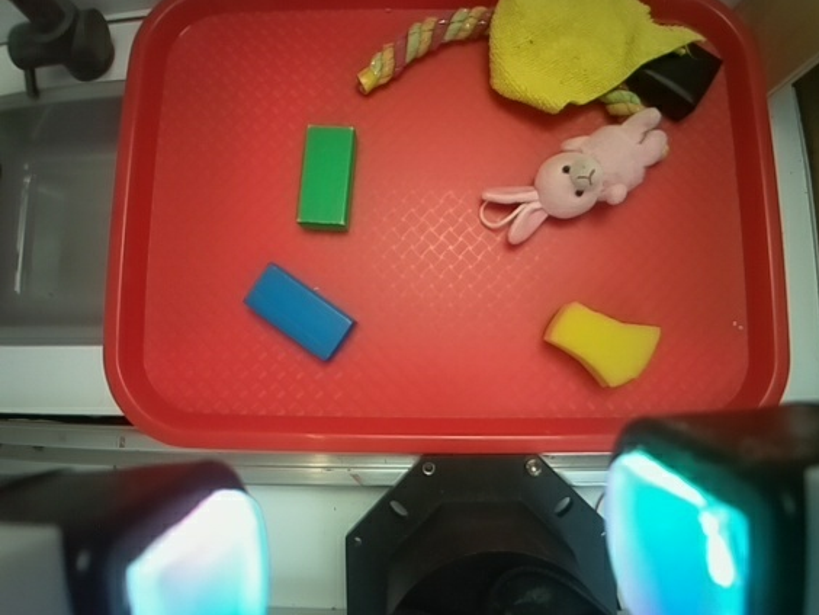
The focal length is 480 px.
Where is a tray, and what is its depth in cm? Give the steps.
Position in the image: (436, 416)
Endpoints: (113, 211), (777, 211)
Size in pixels = 777 − 113 = 664 px
Actual size ≈ 40.0 cm
Depth = focal length × actual size / size in pixels = 480 × 40.0 / 664 = 28.9 cm
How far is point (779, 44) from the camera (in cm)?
27.2
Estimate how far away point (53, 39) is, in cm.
26.8
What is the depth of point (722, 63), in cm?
29.8
